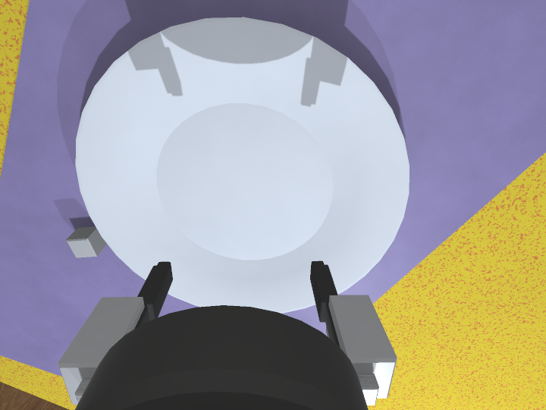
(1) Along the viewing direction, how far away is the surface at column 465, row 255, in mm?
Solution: 306 millimeters.
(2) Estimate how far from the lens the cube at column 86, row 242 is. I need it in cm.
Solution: 29.2 centimeters.
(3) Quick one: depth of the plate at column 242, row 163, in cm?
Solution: 26.3 centimeters.
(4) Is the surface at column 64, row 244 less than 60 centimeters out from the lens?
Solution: Yes.
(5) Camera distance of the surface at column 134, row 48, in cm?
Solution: 20.4 centimeters.
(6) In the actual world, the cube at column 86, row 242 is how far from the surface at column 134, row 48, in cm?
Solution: 17.8 centimeters.
